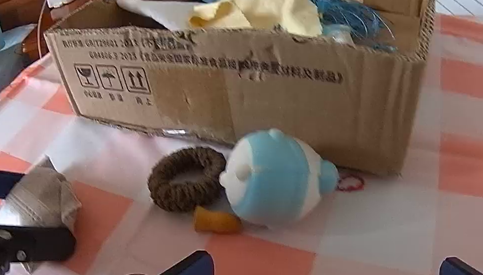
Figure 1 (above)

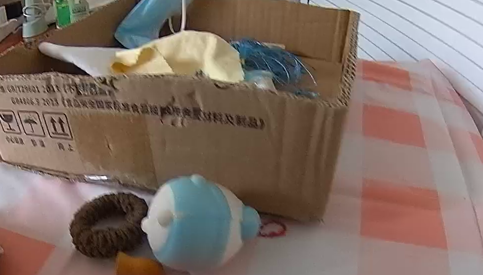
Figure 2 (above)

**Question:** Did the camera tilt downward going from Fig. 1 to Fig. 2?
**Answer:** no

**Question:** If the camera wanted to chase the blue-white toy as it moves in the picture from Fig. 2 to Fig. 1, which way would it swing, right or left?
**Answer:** right

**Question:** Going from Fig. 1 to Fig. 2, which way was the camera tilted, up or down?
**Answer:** up

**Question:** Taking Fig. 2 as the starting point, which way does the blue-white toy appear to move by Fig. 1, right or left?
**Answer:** right

